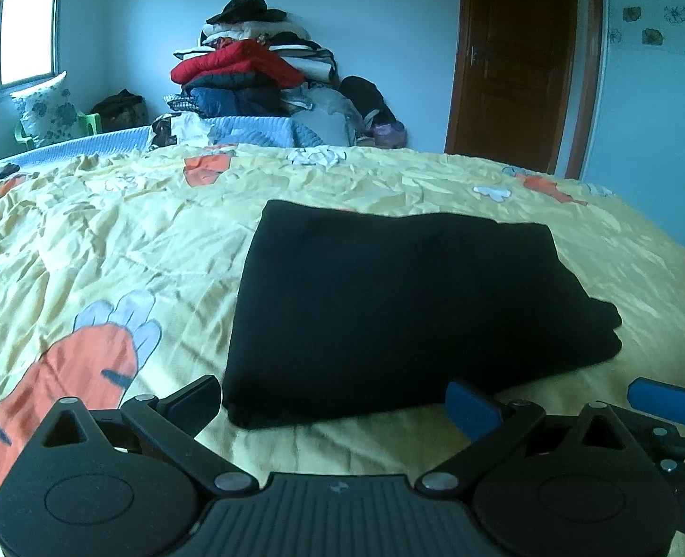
Query: What's the distance to point (595, 92) from the camera position, in inches? Use a full sentence.
Result: From the viewpoint of this photo, point (595, 92) is 39.3 in away.
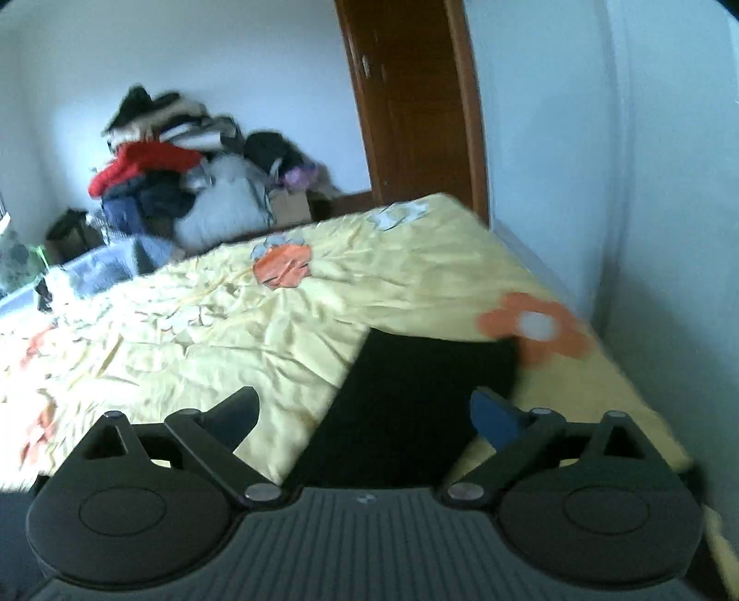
Query: What's the distance to point (375, 202) from the camera position, in inches? Use a full sentence.
Result: From the viewpoint of this photo, point (375, 202) is 87.4 in away.
